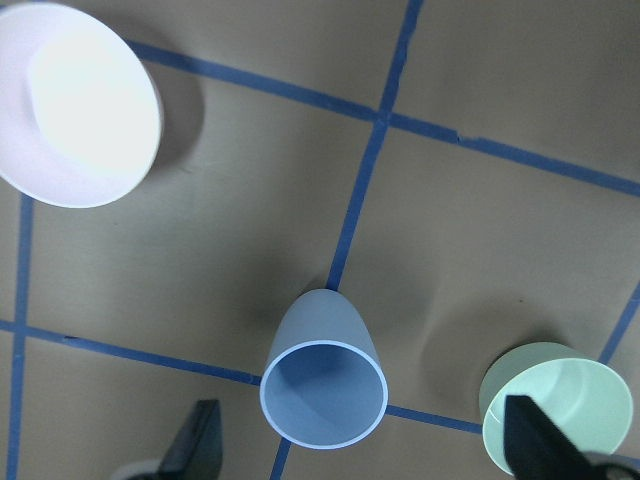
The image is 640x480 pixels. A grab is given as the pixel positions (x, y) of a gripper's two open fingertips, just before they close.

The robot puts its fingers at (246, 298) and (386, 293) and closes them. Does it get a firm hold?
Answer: No

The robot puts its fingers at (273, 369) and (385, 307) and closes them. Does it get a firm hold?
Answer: No

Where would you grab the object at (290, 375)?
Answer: [[254, 372], [391, 369]]

